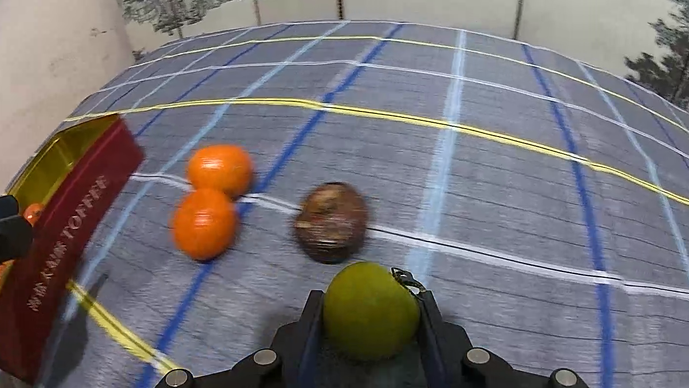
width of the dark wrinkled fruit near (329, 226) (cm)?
Just about 4 centimeters.
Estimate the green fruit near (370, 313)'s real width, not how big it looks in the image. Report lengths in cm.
Close to 3 centimeters.
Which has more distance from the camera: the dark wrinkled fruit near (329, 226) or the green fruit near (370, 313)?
It's the dark wrinkled fruit.
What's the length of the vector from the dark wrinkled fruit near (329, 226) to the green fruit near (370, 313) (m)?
Close to 0.05 meters.
